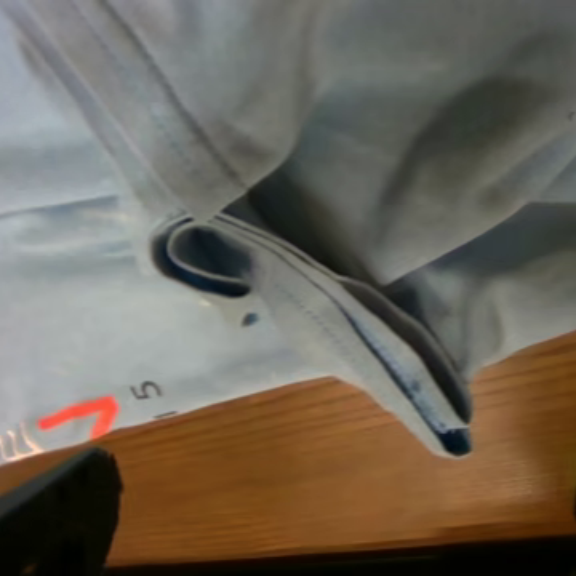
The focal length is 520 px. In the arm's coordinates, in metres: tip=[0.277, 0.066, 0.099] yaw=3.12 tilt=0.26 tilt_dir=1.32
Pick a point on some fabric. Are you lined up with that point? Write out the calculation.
Fabric: at (197, 202)
Spot straight below the gripper: (365, 229)
Offset right in the picture ≈ -0.045 m
Offset up in the picture ≈ 0.015 m
Picture right, in the arm's axes = (cos(yaw), sin(yaw)) = (cos(3.12), sin(3.12)) = (-1.000, 0.022)
Picture up, in the arm's axes = (-sin(yaw), cos(yaw)) = (-0.022, -1.000)
Move = offset right × picture right + offset up × picture up = -0.045 × (-1.000, 0.022) + 0.015 × (-0.022, -1.000) = (0.045, -0.016) m
Goal = tip + move = (0.277, 0.066) + (0.045, -0.016) = (0.322, 0.050) m
Distance to move = √(0.045² + (-0.016)²) = 0.048 m
Lined up (within 0.02 m)? 0.048 ≥ 0.02, so no
